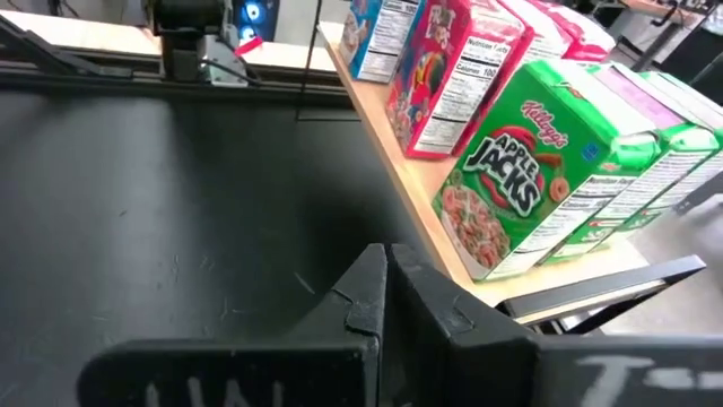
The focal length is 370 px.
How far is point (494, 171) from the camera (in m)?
0.222
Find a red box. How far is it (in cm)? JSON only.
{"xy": [465, 39], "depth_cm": 24.5}
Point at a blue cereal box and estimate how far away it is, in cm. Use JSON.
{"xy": [380, 24], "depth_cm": 33.4}
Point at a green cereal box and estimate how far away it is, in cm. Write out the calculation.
Position in the image: (533, 179)
Opposite edges: (460, 256), (607, 90)
Span in the image = √((607 - 460)² + (256 - 90)²) = 222 px
Physical span ≈ 12.8 cm
Depth = focal length × physical span / span in the image = 370 × 12.8 / 222 = 21.3 cm
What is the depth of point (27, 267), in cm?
31.1
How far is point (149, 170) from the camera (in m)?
0.416
